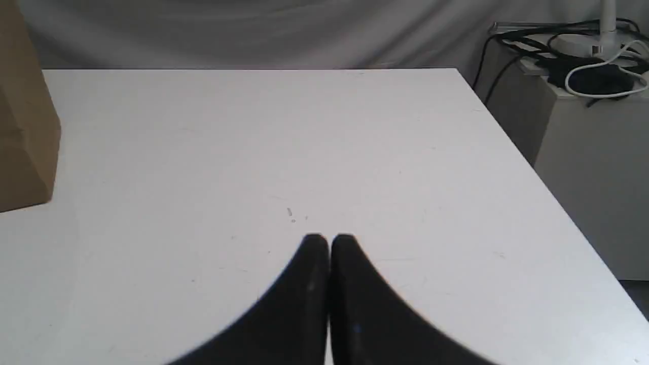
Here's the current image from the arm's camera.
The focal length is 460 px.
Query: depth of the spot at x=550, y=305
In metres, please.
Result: approx. 0.346 metres
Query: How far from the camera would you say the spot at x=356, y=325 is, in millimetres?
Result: approx. 73 millimetres
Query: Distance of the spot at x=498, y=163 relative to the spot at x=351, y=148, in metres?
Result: approx. 0.160 metres
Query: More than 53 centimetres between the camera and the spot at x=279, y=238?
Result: no
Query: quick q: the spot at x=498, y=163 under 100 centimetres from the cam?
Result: yes
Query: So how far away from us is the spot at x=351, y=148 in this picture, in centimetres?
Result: approx. 51.8 centimetres
